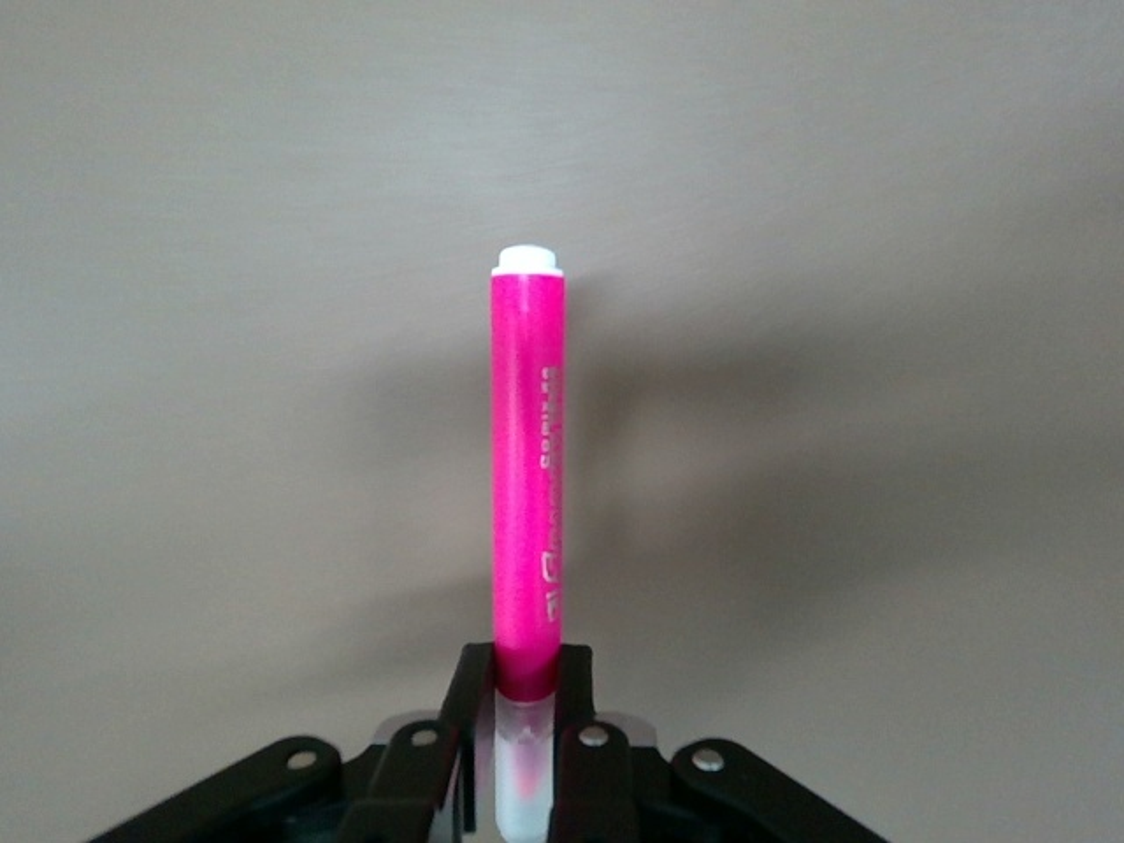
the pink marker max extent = 10 cm
